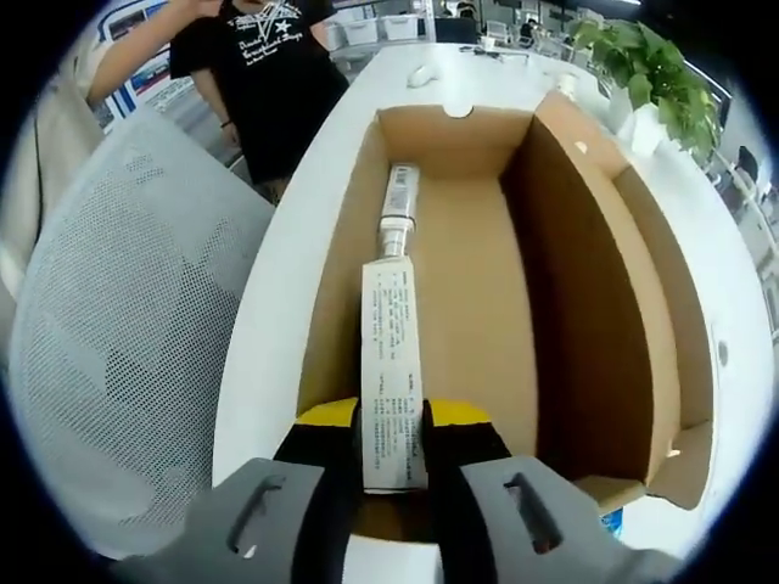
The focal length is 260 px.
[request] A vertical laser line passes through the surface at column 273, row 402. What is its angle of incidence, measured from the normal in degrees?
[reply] 0 deg
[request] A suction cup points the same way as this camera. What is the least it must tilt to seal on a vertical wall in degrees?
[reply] 61 deg
